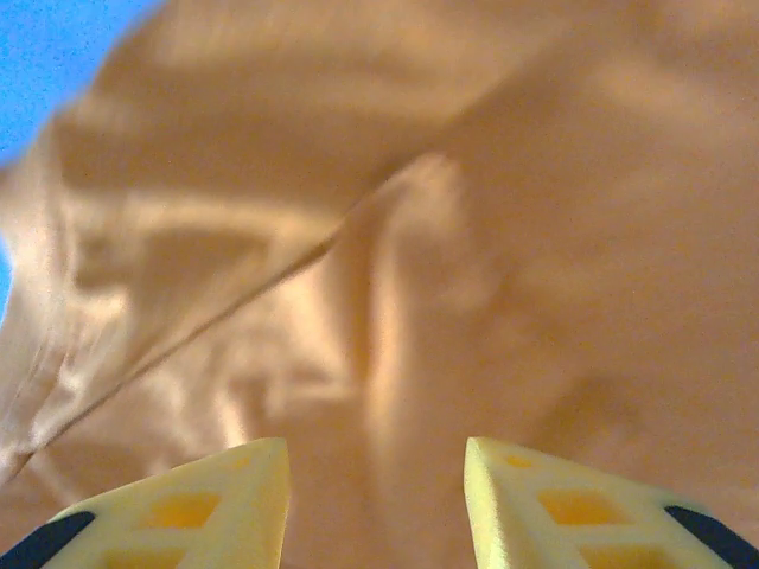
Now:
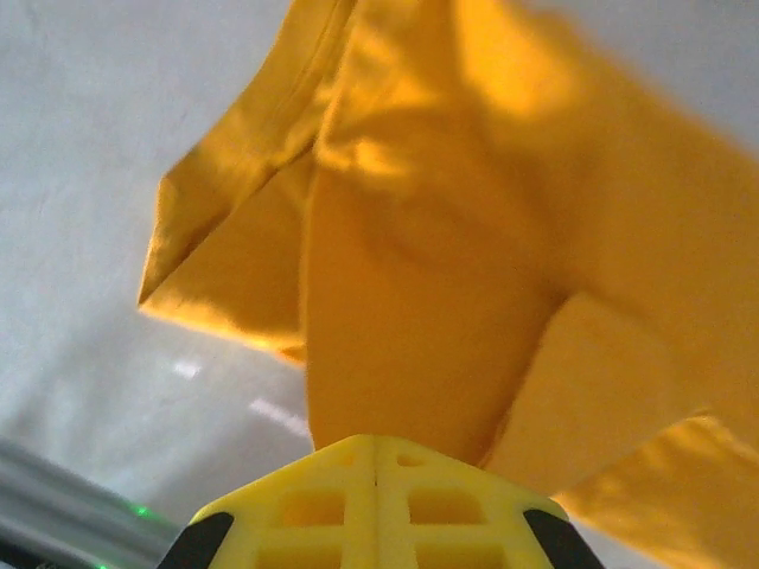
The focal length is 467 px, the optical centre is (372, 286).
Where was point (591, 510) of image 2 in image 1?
out of view
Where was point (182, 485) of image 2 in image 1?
out of view
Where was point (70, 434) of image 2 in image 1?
out of view
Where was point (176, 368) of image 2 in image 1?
out of view
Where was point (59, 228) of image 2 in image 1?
out of view
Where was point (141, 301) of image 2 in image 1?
out of view
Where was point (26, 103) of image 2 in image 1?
out of view
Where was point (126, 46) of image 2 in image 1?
out of view
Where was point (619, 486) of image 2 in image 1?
out of view
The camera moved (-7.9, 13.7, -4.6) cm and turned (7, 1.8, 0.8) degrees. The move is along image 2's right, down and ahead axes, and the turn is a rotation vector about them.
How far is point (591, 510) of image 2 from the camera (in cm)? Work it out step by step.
Same point in image 1: out of view, so can't triangulate
Depth by eye ≈ 23.3 cm
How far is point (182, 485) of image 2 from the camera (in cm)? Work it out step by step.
Same point in image 1: out of view, so can't triangulate
Depth by eye ≈ 23.0 cm
